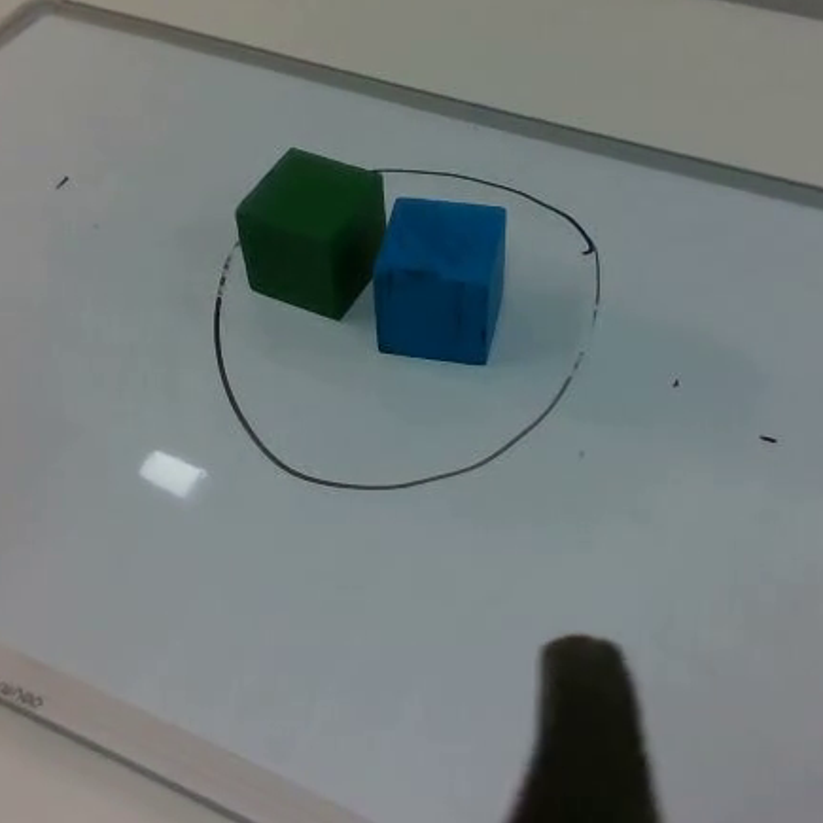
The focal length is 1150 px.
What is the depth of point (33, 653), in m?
0.41
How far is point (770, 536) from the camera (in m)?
0.43
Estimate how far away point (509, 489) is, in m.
0.45
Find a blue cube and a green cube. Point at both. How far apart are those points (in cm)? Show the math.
Blue cube: at (437, 273), depth: about 46.2 cm
Green cube: at (311, 220), depth: about 48.9 cm
Difference in the image plane: about 5.9 cm
Depth difference = 48.9 - 46.2 = 2.7 cm
Straight-line distance = sqrt(difference in the image plane^2 + depth difference^2) = sqrt(5.9^2 + 2.7^2) = 6.5 cm
